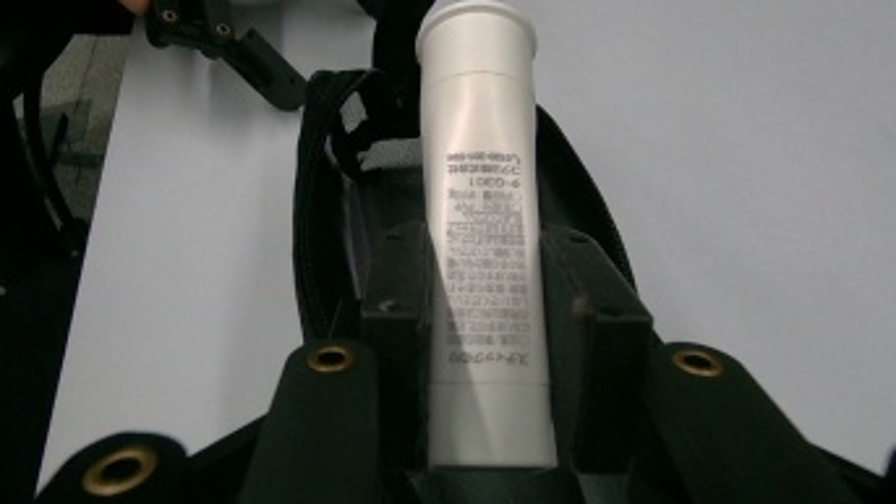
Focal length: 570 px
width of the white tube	0.018 m
